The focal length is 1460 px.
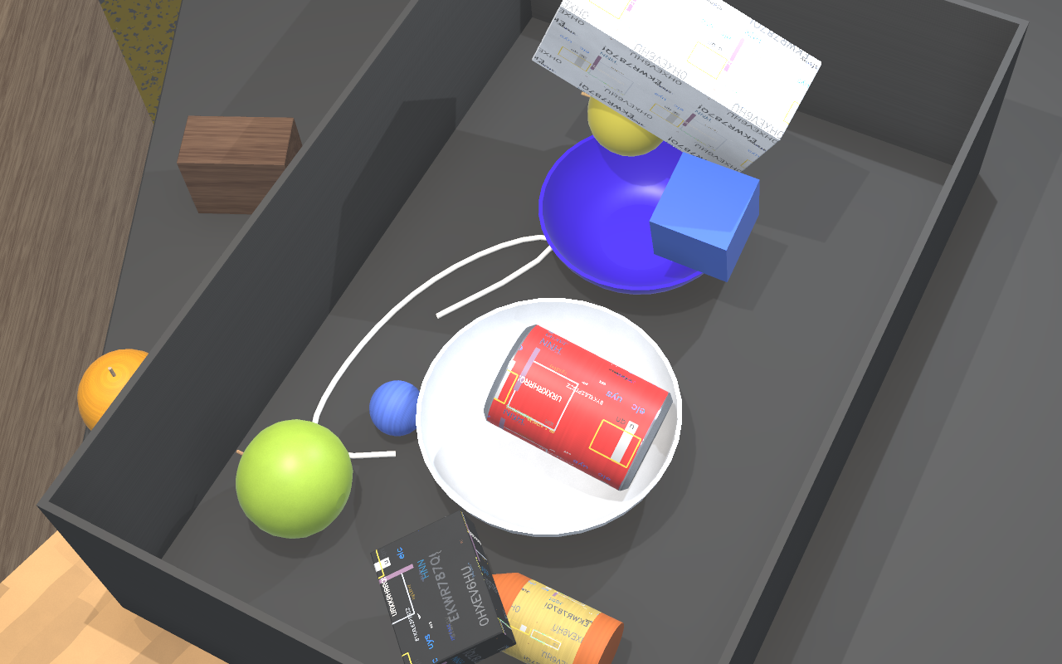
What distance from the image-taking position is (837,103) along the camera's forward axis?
1.158 metres

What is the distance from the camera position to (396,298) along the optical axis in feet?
3.670

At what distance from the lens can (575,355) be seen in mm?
972

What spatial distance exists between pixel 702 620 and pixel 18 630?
0.465 m

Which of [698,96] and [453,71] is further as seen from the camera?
[453,71]

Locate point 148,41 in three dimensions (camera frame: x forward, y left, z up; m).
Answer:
(2.236, 0.583, 0.444)

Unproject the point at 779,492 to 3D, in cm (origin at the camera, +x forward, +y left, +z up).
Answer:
(101.7, -17.3, -11.1)

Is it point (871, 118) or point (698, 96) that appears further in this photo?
point (871, 118)

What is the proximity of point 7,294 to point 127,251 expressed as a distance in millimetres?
529

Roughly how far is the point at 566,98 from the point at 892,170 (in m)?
0.270

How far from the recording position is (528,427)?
38.12 inches

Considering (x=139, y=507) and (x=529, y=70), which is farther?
(x=529, y=70)

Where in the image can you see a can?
(577, 406)

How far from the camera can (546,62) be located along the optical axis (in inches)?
41.15

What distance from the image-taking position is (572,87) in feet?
3.987

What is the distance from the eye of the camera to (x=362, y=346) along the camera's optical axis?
43.12 inches

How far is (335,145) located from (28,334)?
80.5cm

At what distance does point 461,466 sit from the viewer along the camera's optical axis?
3.356 ft
